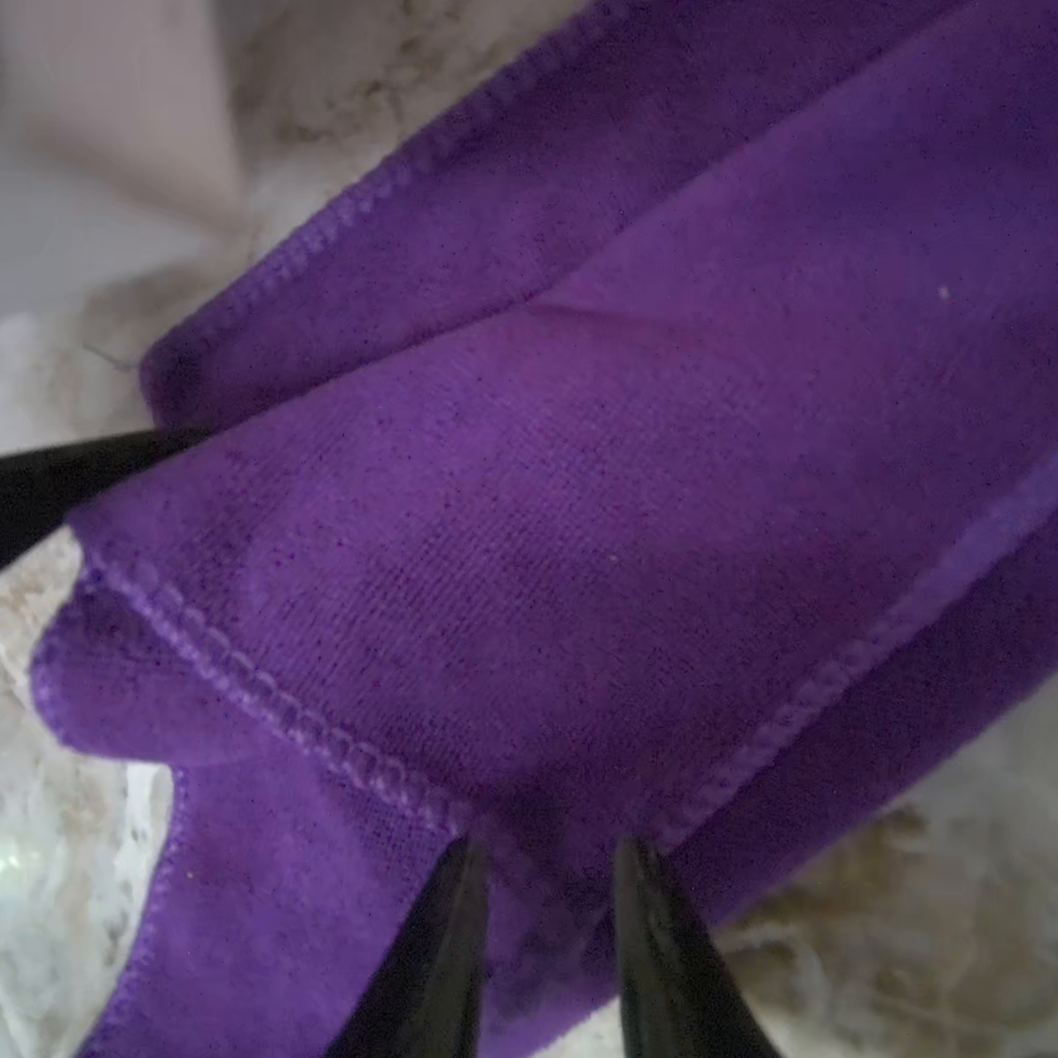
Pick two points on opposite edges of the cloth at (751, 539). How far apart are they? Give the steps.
True span: about 13.6 cm
Edge pixels: (435, 120), (927, 772)
Span in pixels = sqrt((927 - 435)^2 + (772 - 120)^2) = 817 px
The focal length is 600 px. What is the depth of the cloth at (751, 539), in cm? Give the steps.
Distance = focal length * true span / span in pixels = 600 * 13.6 / 817 = 10.0 cm
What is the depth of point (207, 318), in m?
0.125
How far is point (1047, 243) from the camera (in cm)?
8.5
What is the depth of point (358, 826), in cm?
11.4
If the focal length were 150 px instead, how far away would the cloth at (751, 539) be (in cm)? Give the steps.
Distance = focal length * true span / span in pixels = 150 * 13.6 / 817 = 2.5 cm
